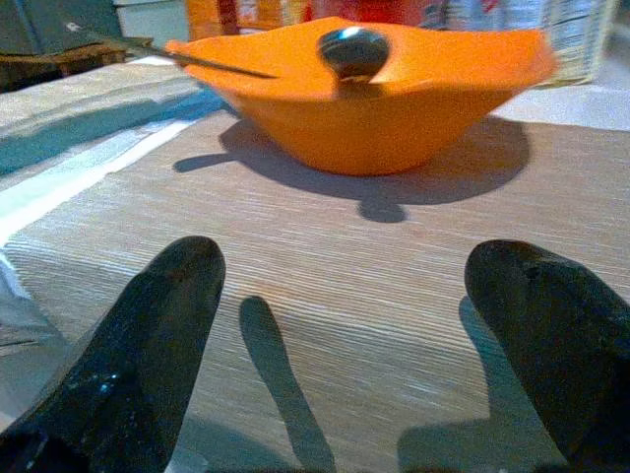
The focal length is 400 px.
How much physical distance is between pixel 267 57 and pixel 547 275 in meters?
0.250

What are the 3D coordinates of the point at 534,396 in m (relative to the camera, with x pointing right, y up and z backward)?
(0.043, -0.033, -0.079)

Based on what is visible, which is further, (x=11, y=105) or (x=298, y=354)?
(x=11, y=105)

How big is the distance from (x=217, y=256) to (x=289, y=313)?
3.9 centimetres

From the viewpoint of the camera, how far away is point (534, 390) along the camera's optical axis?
0.258ft

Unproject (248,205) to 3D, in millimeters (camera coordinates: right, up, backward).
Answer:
(-32, 12, -184)

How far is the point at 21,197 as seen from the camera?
0.633 feet

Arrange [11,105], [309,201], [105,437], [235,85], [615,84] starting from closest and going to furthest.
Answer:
[105,437]
[235,85]
[309,201]
[11,105]
[615,84]

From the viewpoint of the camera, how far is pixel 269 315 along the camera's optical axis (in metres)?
0.133

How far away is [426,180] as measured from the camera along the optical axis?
203 mm

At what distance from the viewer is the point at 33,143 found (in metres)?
0.252

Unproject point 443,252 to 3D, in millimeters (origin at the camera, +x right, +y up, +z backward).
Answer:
(48, -8, -153)

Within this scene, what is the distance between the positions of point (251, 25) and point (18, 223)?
448mm

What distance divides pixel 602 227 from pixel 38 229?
23.9cm

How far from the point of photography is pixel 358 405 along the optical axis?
0.143 metres

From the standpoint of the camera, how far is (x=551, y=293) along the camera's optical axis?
0.237 feet

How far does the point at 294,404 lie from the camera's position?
16.0 centimetres

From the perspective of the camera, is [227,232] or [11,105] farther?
[11,105]

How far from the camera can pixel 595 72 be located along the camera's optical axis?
39.1cm

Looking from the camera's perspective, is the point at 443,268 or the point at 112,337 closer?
the point at 112,337

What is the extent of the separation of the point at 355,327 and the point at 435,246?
0.053 meters

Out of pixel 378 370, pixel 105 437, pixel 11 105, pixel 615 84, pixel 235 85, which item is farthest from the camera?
pixel 615 84

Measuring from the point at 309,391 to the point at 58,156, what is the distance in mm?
202
